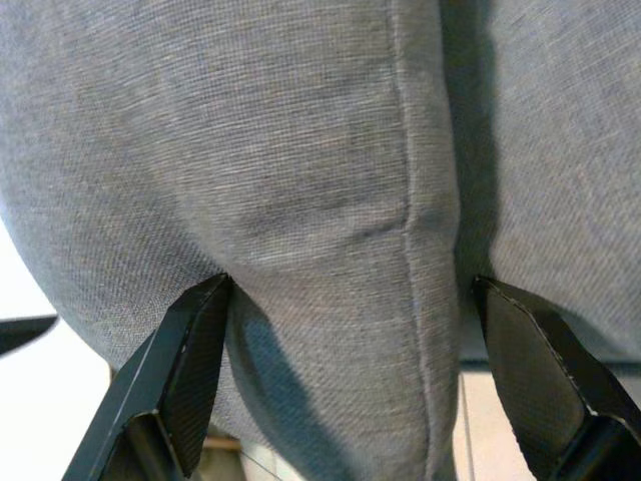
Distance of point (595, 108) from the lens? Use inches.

3 inches

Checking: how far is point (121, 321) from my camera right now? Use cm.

11 centimetres

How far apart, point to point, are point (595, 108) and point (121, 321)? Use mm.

123 millimetres

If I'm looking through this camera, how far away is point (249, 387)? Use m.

0.10 metres

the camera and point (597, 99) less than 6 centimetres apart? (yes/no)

no

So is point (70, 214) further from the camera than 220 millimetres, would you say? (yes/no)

no

